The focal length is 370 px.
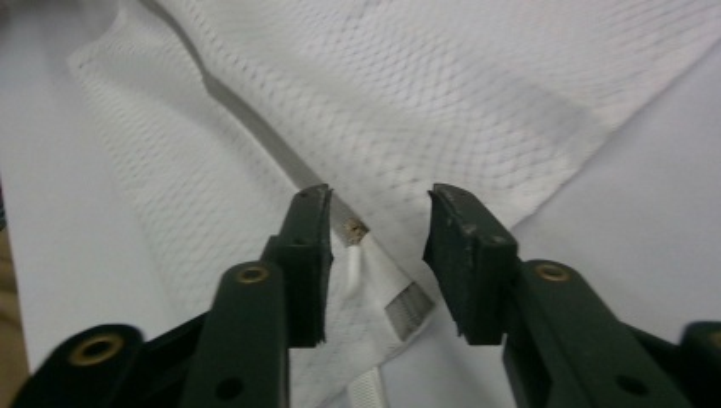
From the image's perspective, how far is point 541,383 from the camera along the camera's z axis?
63mm

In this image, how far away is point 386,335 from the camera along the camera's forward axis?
0.13 metres

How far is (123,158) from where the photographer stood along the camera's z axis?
0.20 m

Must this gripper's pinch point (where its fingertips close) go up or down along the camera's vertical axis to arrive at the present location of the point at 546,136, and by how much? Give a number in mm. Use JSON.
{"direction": "up", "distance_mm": 32}

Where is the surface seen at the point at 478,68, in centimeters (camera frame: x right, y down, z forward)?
(5.3, -6.0, 16.5)

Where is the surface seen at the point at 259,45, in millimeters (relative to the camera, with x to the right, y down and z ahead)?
(-54, -85, 198)

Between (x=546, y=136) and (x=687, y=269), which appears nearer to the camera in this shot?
(x=687, y=269)

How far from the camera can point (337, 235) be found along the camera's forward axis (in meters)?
0.14

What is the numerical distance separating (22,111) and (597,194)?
1.101 ft

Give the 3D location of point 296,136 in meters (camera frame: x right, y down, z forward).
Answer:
(-0.026, -0.028, 0.153)

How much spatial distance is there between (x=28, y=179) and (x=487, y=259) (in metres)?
0.26

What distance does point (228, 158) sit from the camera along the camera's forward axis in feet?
0.59

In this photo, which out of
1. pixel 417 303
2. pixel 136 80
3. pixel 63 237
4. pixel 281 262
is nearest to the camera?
pixel 281 262

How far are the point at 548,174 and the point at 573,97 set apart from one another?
0.04 metres

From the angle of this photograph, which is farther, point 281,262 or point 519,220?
point 519,220

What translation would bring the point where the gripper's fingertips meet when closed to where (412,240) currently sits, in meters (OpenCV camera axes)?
(0.008, 0.005, 0.004)

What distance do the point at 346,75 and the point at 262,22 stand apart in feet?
0.25

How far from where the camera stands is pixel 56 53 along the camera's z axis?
26.8cm

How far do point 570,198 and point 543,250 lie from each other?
23 millimetres

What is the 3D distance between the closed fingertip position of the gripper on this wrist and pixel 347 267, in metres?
0.02

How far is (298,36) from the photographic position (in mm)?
206

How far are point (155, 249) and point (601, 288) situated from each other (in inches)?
6.90

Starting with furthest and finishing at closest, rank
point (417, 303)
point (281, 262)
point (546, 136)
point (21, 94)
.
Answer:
point (21, 94) > point (546, 136) > point (417, 303) > point (281, 262)

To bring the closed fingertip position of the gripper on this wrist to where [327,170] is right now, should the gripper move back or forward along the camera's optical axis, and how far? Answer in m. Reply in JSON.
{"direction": "forward", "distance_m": 0.029}

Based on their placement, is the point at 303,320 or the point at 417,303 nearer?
the point at 303,320

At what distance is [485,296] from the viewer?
76 millimetres

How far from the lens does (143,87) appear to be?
8.77 inches
